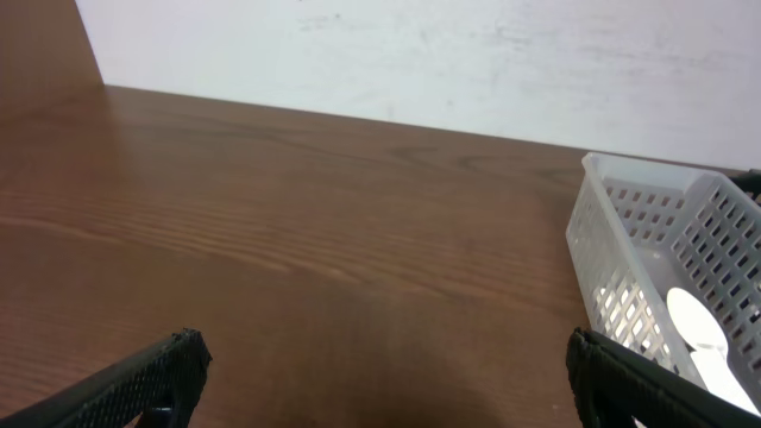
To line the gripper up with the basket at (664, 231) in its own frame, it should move 28.4 cm to the right and 11.2 cm down.
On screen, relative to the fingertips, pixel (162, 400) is lower.
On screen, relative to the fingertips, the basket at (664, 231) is higher.
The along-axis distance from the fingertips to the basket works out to 26.9 cm.
